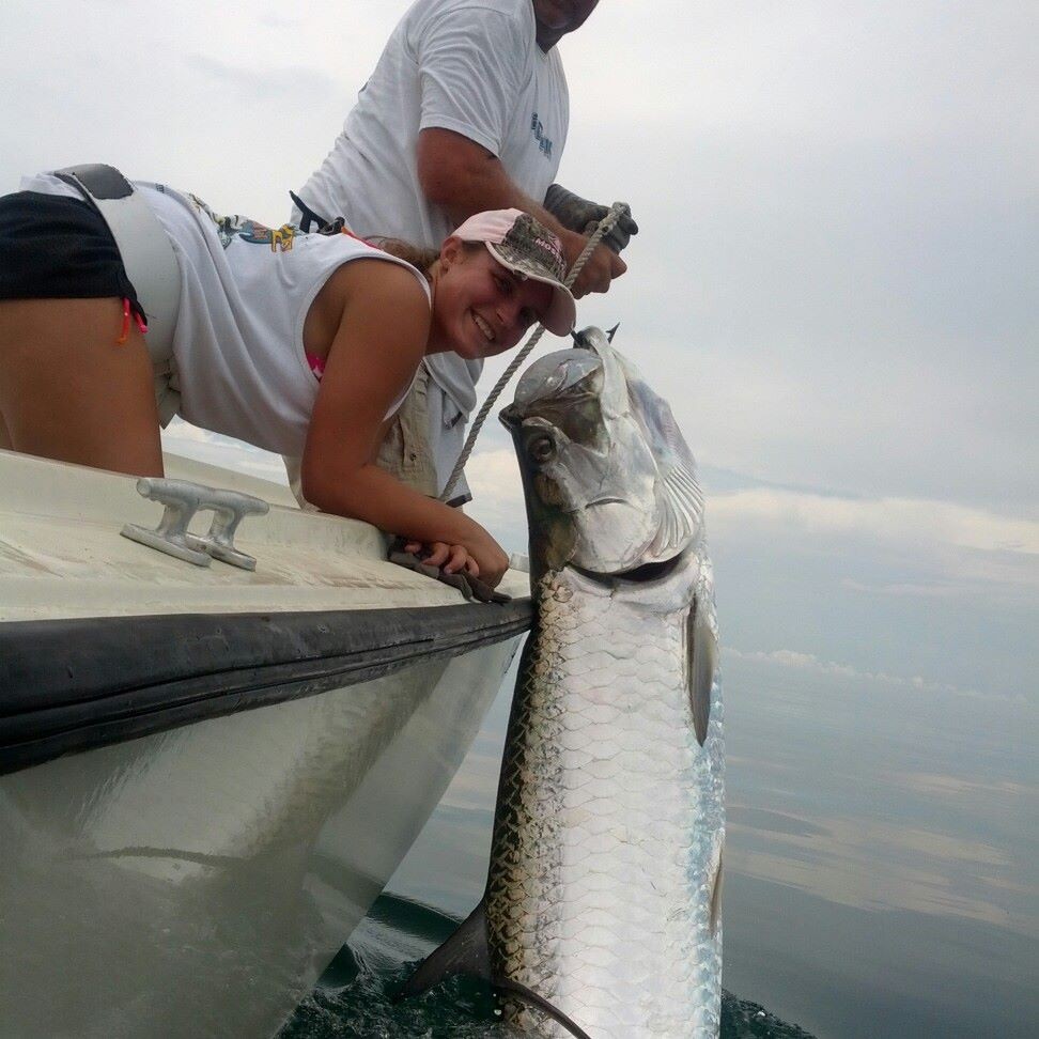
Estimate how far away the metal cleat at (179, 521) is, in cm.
132.2
